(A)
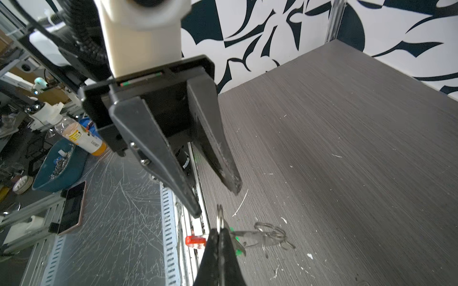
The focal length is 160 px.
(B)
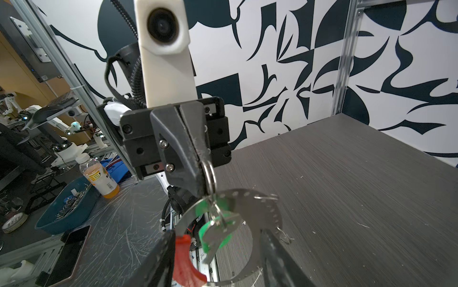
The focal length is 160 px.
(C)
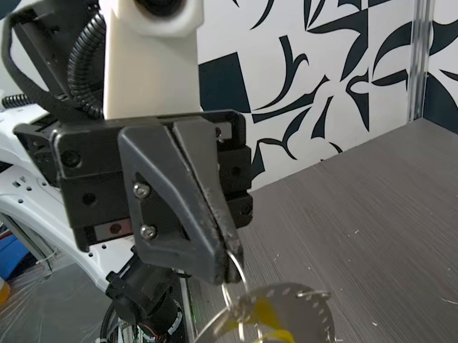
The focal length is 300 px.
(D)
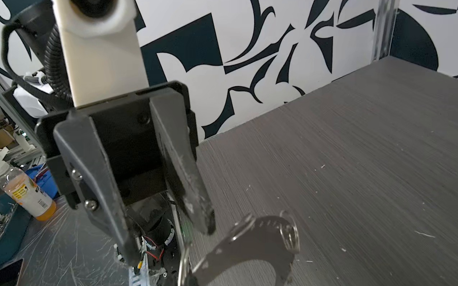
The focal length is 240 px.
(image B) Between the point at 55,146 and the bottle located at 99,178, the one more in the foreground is the bottle located at 99,178.
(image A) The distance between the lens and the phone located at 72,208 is 51.9 cm.
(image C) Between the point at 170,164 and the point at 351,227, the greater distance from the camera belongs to the point at 351,227.
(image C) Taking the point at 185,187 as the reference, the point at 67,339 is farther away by 44.2 cm.
